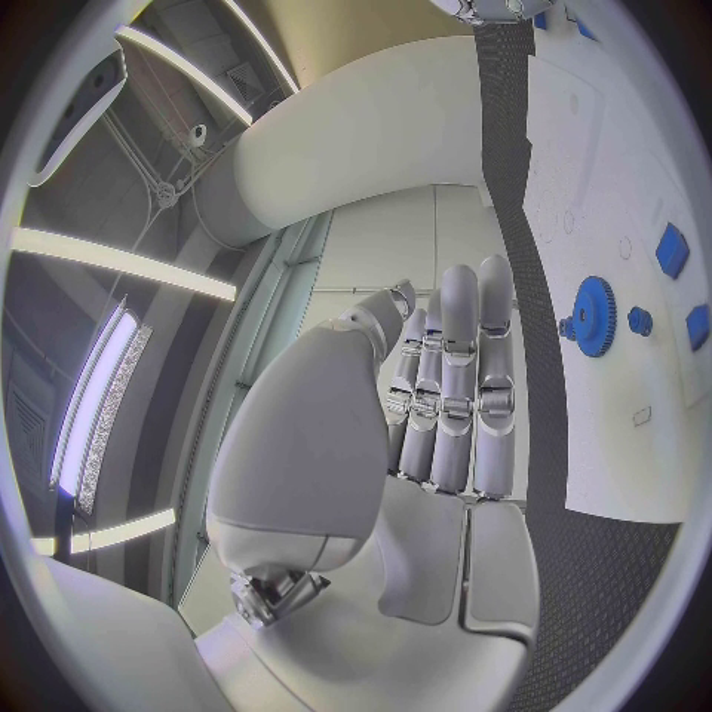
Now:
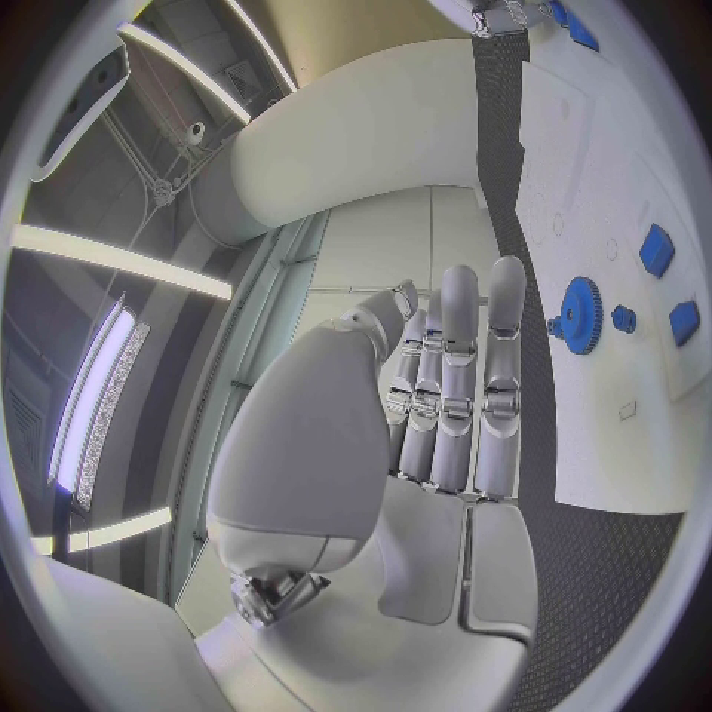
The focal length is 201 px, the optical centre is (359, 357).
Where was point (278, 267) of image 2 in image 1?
[281, 269]
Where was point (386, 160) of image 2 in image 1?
[389, 160]
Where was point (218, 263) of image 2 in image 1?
[222, 265]
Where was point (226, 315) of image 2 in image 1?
[230, 316]
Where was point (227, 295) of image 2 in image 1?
[231, 297]
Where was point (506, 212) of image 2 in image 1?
[513, 210]
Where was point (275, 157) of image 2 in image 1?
[277, 159]
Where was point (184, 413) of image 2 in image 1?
[189, 414]
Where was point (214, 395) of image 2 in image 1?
[218, 396]
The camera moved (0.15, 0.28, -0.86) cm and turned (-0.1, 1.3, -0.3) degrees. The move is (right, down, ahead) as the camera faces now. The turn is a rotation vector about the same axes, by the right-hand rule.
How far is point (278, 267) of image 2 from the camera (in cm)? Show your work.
Same point in image 1: (281, 269)
Lens distortion: too large to triangulate
Depth ≈ 211.3 cm
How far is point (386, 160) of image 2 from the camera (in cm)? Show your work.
Same point in image 1: (389, 160)
Lens distortion: small
With the camera's turn undone = (389, 160) rotated by (0.1, -1.3, 0.3) degrees = (385, 160)
Disparity in x = 385 − 386 = -1 px, too small to triangulate
Depth ≈ 109.7 cm
